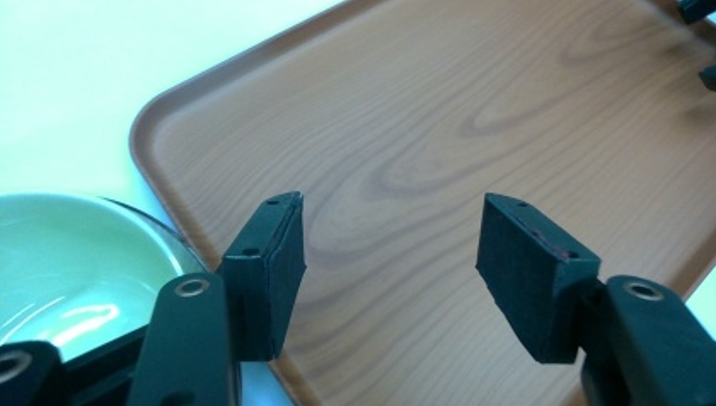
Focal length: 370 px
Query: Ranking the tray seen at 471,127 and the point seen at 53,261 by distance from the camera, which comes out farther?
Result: Looks like the tray.
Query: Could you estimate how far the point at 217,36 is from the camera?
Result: 24.5cm or so.
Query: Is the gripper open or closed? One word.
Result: Open
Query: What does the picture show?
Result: An open dark gripper is above an empty wood-grain tray, with a pale green bowl to the left on a light surface.
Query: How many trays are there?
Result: There is one tray.
